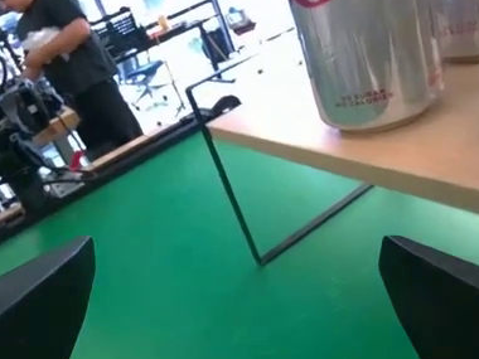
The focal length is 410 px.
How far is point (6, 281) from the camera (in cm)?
7.8
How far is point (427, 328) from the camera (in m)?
0.09
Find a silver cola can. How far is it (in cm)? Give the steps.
Pixel: (359, 1)
Endpoints: (304, 50), (434, 32)
Span in the image = sqrt((434 - 304)^2 + (50 - 32)^2) = 131 px
Actual span: about 5.7 cm
Depth = focal length * actual span / span in the image = 410 * 5.7 / 131 = 17.8 cm
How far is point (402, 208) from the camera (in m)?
0.37
